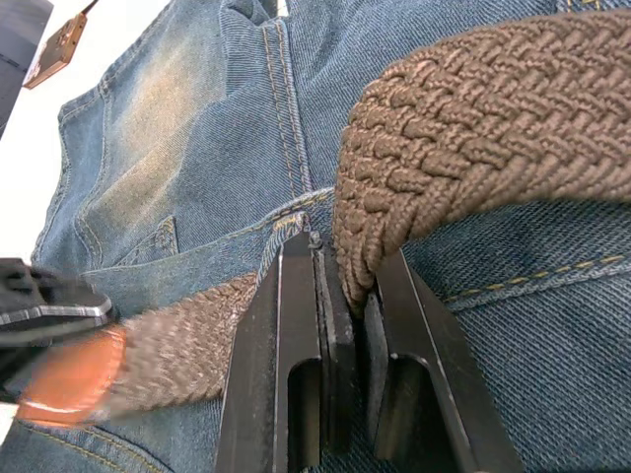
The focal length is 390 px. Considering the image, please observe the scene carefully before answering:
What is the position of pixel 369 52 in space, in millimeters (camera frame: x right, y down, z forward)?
(17, -59, 126)

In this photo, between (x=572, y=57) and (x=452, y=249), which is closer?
(x=572, y=57)

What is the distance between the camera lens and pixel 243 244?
0.131 m

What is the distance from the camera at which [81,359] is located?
11.9cm

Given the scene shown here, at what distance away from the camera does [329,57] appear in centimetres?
14.3

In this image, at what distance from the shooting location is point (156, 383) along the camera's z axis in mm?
113

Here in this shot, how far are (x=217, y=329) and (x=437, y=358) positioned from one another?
74 mm

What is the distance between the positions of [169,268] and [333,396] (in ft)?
0.368

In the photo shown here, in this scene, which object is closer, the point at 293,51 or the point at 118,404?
the point at 118,404

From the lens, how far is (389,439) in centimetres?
6.6

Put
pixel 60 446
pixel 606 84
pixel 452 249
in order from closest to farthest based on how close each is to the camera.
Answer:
1. pixel 606 84
2. pixel 452 249
3. pixel 60 446

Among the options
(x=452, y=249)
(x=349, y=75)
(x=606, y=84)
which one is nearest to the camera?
(x=606, y=84)

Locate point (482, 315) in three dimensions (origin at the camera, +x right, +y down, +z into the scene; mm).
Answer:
(36, 18, 85)

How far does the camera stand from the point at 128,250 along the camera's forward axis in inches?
7.85

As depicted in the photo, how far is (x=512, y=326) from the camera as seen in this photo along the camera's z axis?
0.266 ft

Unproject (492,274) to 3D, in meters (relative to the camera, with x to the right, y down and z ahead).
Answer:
(0.039, 0.009, 0.085)

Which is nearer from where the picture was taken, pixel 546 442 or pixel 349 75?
pixel 546 442

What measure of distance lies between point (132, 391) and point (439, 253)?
3.72 inches

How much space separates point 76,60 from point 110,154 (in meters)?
0.288

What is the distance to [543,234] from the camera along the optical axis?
0.265 ft

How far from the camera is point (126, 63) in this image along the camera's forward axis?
1.097ft

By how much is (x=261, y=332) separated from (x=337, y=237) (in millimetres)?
22
